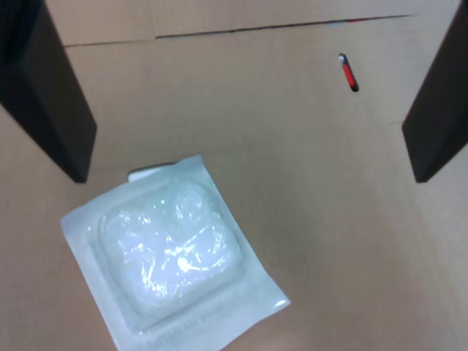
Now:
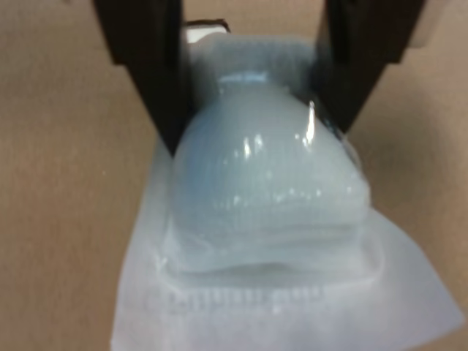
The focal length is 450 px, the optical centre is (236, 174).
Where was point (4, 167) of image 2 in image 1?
[42, 268]
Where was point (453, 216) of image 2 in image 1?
[311, 297]
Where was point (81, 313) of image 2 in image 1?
out of view
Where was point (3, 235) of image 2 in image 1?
[41, 310]
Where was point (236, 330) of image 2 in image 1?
out of view
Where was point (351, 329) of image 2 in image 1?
out of view
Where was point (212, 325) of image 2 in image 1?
out of view
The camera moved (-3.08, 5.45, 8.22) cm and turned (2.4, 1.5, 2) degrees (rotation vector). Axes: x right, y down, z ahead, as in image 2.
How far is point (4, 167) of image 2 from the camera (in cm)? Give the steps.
Same point in image 1: (42, 268)
Lens distortion: small
With the camera's turn undone = (42, 268) rotated by (-2.4, -1.5, -2) degrees = (30, 296)
Parallax in y = 296 - 167 = 129 px
Pixels from centre = 296 - 174 = 122 px
Depth = (focal length × move down - pixels from centre × move ahead) / parallax = (450 × 5.45 - 122 × 8.22) / 129 = (2452.5 - 1002.84) / 129 = 1449.66 / 129 = 11.2 cm
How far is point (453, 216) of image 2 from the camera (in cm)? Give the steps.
Same point in image 1: (311, 297)
Lens distortion: small
With the camera's turn undone = (311, 297) rotated by (-2.4, -1.5, -2) degrees = (304, 314)
Parallax in x = 304 - 453 = -149 px
Pixels from centre = 304 - 236 = 68 px
Depth = (focal length × move right - pixels from centre × move ahead) / parallax = (450 × (-3.08) - 68 × 8.22) / (-149) = (-1386 - 558.96) / (-149) = -1944.96 / (-149) = 13.1 cm
